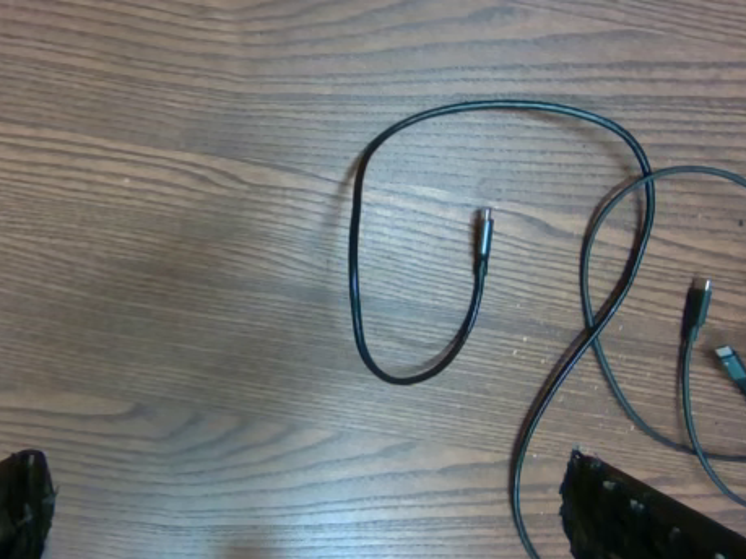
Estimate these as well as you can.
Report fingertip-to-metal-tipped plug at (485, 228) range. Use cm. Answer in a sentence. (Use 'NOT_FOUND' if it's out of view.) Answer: From the fingertips, the distance to the metal-tipped plug at (485, 228) comes to 27.2 centimetres.
